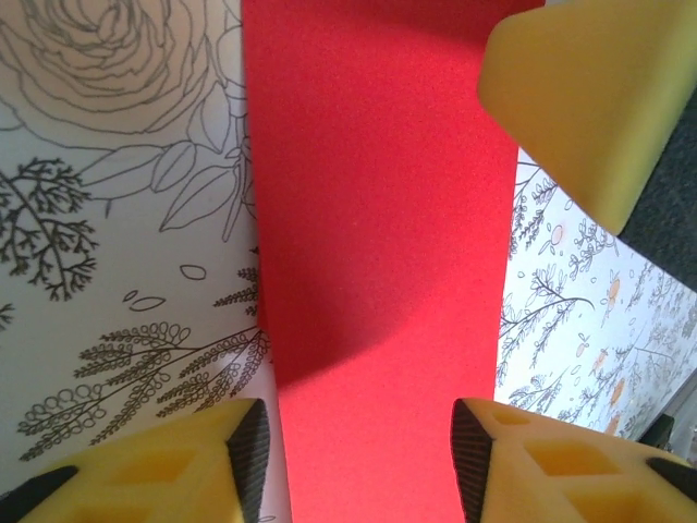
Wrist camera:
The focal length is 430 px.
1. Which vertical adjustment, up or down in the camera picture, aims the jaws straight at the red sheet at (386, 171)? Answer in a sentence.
In this camera frame, the fingers aim at the red sheet once they move up.
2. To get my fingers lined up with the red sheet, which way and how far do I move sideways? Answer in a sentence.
To be in line with the red sheet, the fingertips should slide 0.7 centimeters to the right.
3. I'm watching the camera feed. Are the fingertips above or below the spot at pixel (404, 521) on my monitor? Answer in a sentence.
In the photo, the fingertips are above the spot at pixel (404, 521).
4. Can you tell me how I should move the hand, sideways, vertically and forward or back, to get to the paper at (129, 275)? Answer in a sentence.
The move that takes the tool tip to the paper at (129, 275), in its own frame, is 4.3 centimeters to the left, 3.6 centimeters up and 0.1 centimeters back.
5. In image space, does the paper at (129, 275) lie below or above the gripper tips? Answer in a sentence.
The paper at (129, 275) appears above the gripper tips in the photo.
